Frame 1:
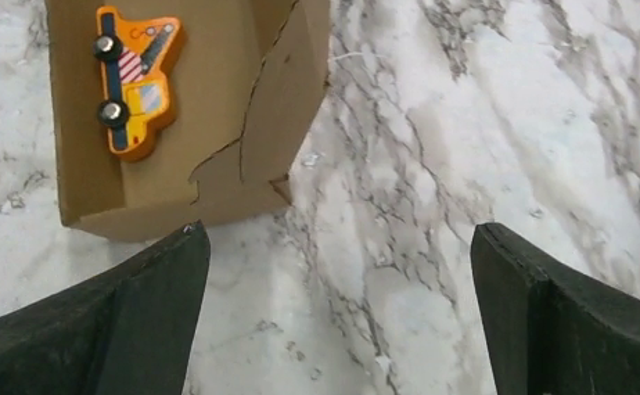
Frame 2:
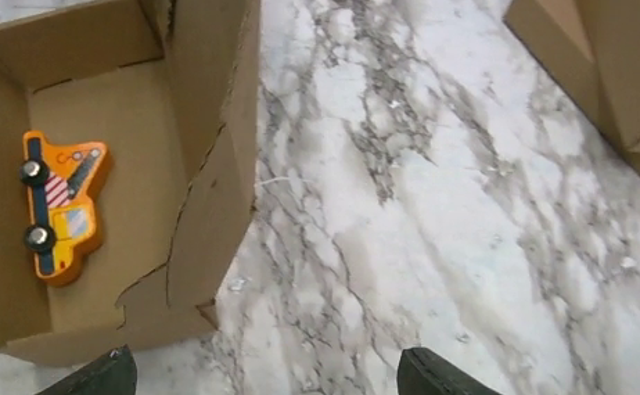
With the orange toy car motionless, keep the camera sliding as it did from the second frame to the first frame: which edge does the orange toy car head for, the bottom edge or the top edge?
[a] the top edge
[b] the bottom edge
a
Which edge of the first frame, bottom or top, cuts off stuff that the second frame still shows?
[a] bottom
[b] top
b
